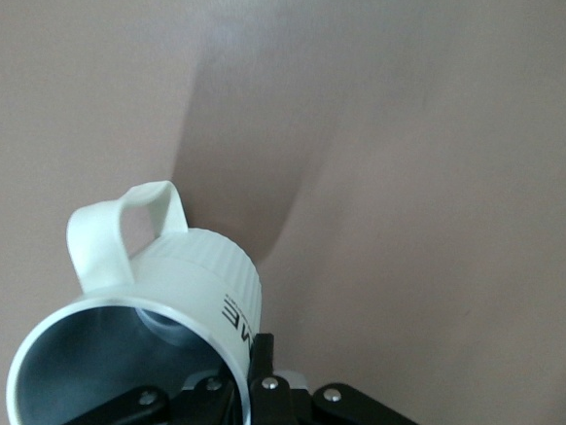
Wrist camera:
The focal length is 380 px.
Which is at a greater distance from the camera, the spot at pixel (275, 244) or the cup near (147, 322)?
Seen from the camera, of the spot at pixel (275, 244) and the cup near (147, 322) the further one is the spot at pixel (275, 244).
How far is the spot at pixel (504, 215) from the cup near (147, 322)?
In the real scene, the spot at pixel (504, 215) and the cup near (147, 322) are separated by 24.5 centimeters, point to point.
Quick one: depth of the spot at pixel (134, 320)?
The spot at pixel (134, 320) is at a depth of 19.6 centimeters.
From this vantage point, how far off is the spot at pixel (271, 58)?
From the lens, the spot at pixel (271, 58) is about 22.7 centimeters away.
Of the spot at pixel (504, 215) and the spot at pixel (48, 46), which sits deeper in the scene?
Of the spot at pixel (504, 215) and the spot at pixel (48, 46), the more distant from the viewpoint is the spot at pixel (504, 215).
